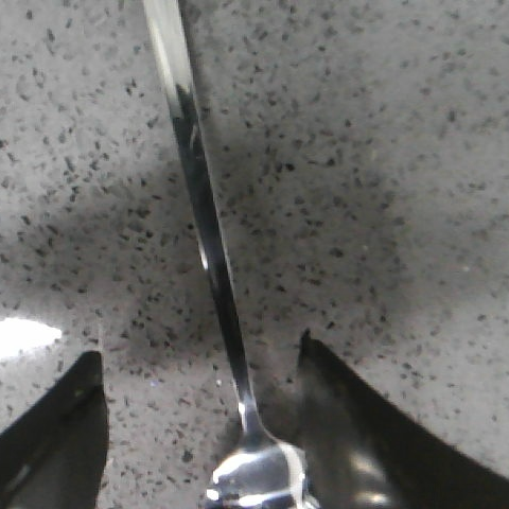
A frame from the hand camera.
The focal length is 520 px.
1. Would the tool's pointing direction hit within 1 in of the spoon at x=263, y=474? Return a boolean.
false
2. How far forward is the spoon at x=263, y=474, measured from the fingertips along where the gripper points? Answer in inches.
1
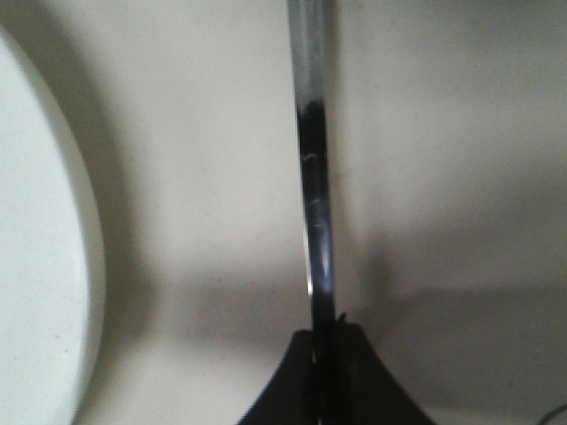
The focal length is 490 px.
3. Would the tool's pointing direction hit within 1.5 in of the white plate at x=50, y=234? Return a boolean.
false
4. How far forward is the white plate at x=50, y=234, measured from the fingertips along where the gripper points? Answer in inches.
1
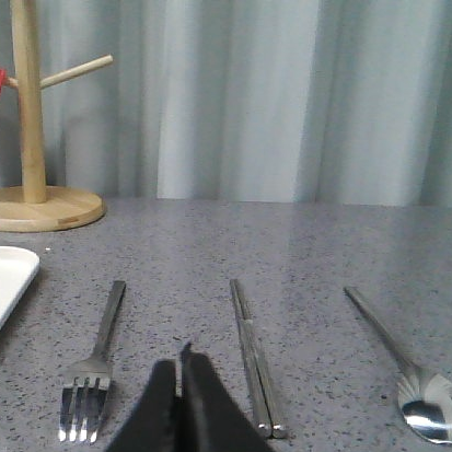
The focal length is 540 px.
5. How far forward is the spoon at x=435, y=409, measured from the fingertips along where the gripper points? Answer in inches.
6
